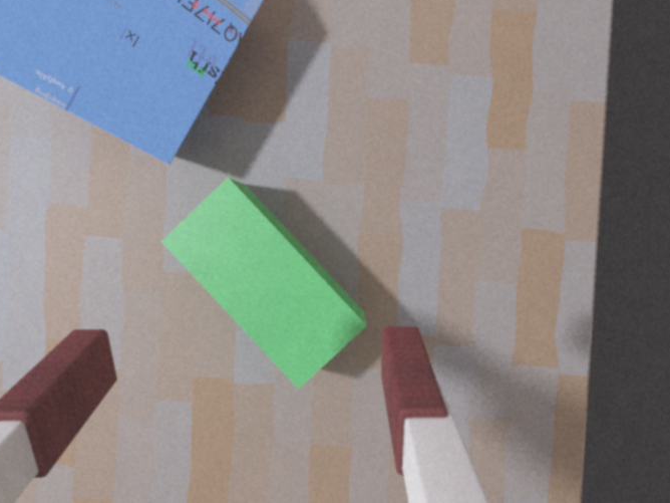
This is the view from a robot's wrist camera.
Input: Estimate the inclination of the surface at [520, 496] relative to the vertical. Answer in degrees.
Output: Approximately 90°.
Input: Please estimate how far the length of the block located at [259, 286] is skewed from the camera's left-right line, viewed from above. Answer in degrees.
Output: Approximately 47°.
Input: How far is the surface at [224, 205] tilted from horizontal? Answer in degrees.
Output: Approximately 0°.
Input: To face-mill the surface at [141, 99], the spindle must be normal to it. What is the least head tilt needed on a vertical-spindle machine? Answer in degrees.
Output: Approximately 36°.
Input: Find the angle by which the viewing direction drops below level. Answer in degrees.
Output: Approximately 86°.
